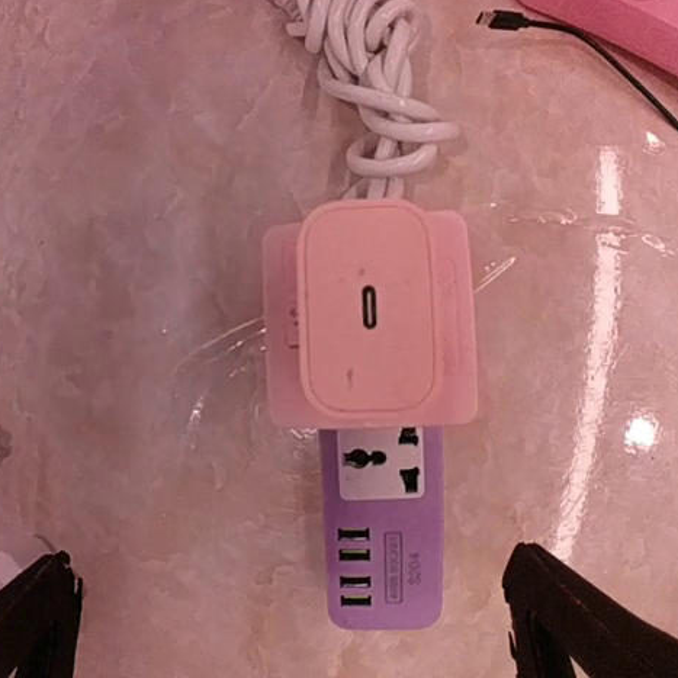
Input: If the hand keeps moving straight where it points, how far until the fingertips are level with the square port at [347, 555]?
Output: 7.3cm
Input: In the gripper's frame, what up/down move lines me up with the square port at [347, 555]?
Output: down by 8.2cm
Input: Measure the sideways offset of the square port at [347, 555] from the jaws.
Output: right by 2.6cm
